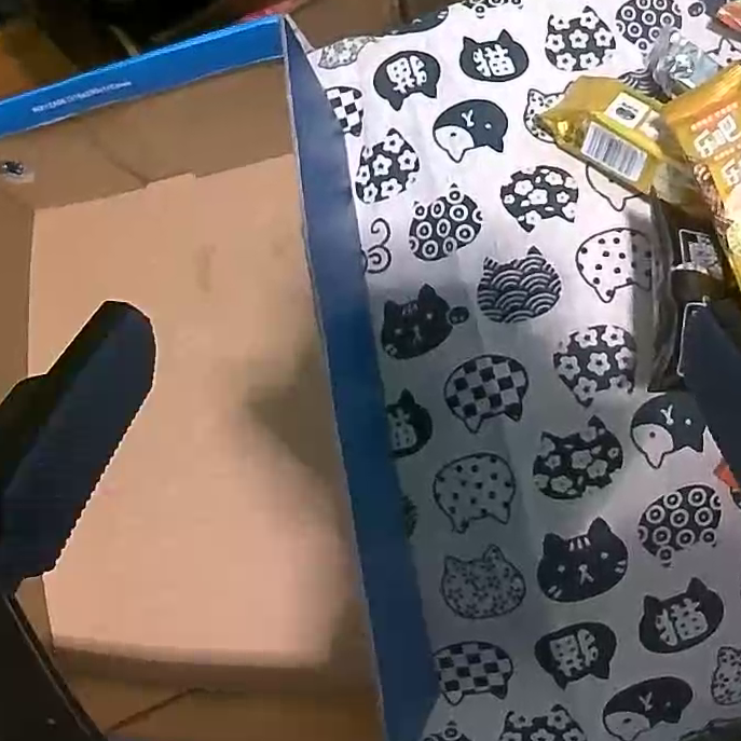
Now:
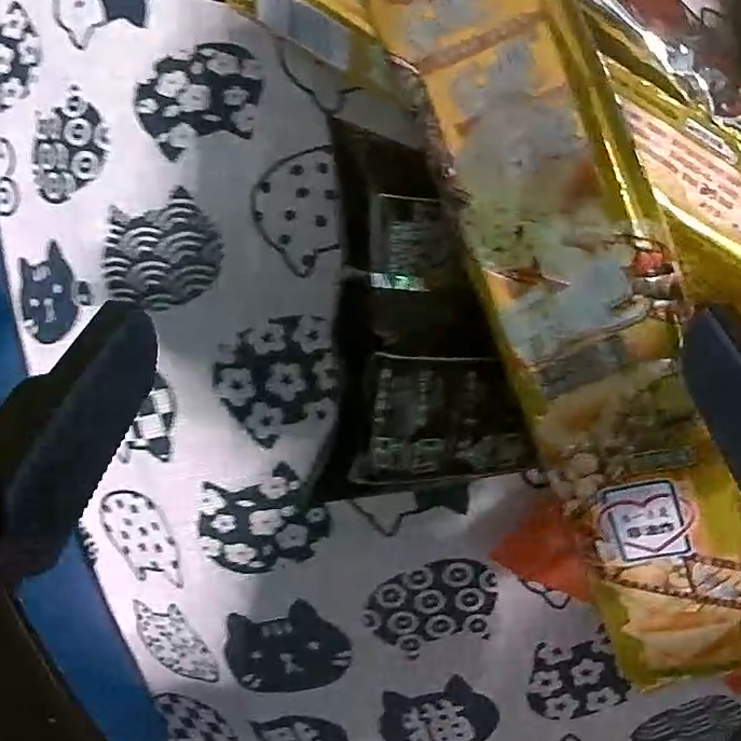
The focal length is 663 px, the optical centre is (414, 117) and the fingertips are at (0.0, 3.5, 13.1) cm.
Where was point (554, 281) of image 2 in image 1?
out of view
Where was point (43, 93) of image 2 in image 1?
[422, 189]
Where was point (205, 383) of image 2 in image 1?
[549, 366]
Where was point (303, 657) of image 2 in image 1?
[595, 567]
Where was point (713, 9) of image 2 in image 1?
out of view
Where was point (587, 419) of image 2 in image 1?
out of view
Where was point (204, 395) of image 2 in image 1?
[548, 373]
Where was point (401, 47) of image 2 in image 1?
[696, 153]
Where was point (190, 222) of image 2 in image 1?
[540, 268]
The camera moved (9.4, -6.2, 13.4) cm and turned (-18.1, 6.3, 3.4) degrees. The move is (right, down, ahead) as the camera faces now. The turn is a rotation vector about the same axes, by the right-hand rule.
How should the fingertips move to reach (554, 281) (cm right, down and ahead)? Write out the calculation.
Match in image 1: out of view, so can't triangulate
Depth: about 12.7 cm
Right of the camera: about 2.8 cm
Down from the camera: about 3.3 cm
Offset = (right, down, depth) - fingertips = (2.8, 3.3, 12.7) - (0.0, 3.5, 13.1) = (2.8, -0.2, -0.4) cm
If I closed now, would that point be between the fingertips? maybe
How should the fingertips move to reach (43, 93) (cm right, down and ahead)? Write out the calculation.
Match in image 1: (422, 189)
Lens distortion: too large to triangulate
Depth: about 20.3 cm
Right of the camera: about -12.8 cm
Down from the camera: about -0.8 cm
Offset = (right, down, depth) - fingertips = (-12.8, -0.8, 20.3) - (0.0, 3.5, 13.1) = (-12.8, -4.3, 7.2) cm
If I closed now, would that point be between the fingertips? no
